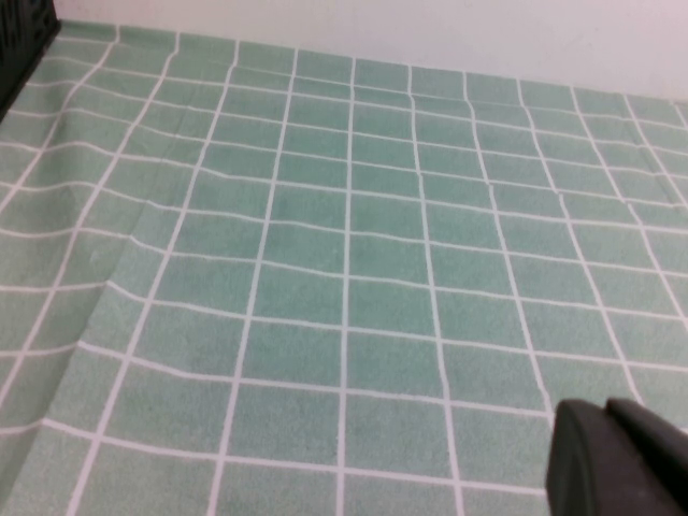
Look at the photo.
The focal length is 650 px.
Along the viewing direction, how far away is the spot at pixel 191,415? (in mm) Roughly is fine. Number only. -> 277
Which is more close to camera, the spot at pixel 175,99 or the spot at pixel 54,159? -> spot at pixel 54,159
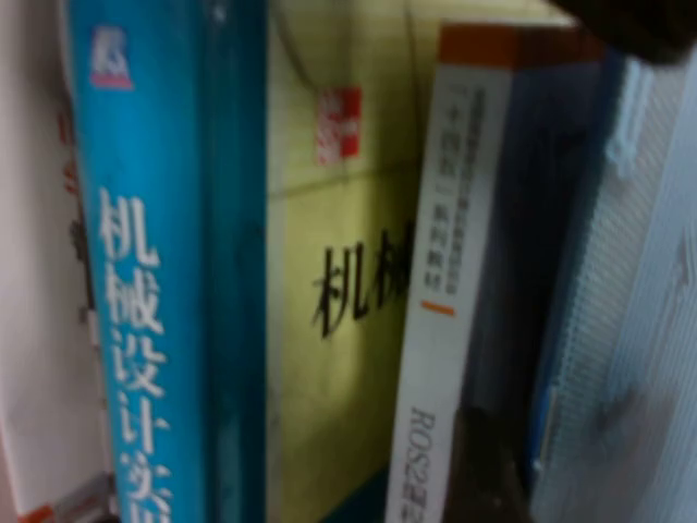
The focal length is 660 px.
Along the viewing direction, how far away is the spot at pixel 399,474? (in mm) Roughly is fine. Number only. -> 120
